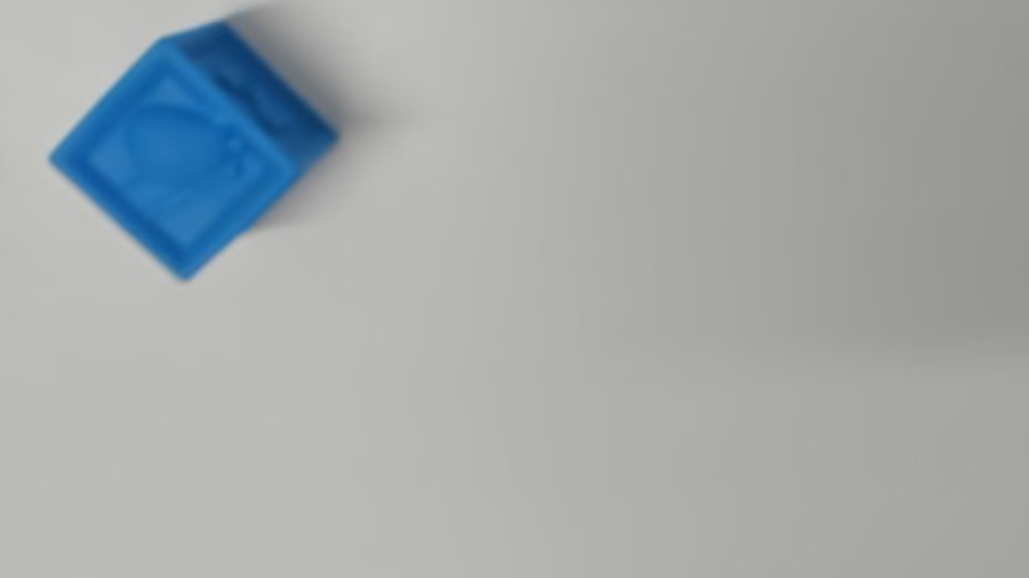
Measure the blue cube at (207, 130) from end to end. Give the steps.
True size ≈ 6.9 cm
Endpoints: (117, 220), (269, 69)
Apparent size = √((269 − 117)² + (220 − 69)²) = 214 px
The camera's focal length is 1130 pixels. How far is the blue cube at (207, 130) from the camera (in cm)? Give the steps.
Depth = focal length × true size / apparent size = 1130 × 6.9 / 214 = 36.4 cm
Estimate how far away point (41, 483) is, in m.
0.44
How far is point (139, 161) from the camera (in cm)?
34.2
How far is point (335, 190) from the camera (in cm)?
39.5
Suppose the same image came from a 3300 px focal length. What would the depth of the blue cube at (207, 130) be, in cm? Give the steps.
Depth = focal length × true size / apparent size = 3300 × 6.9 / 214 = 106.4 cm
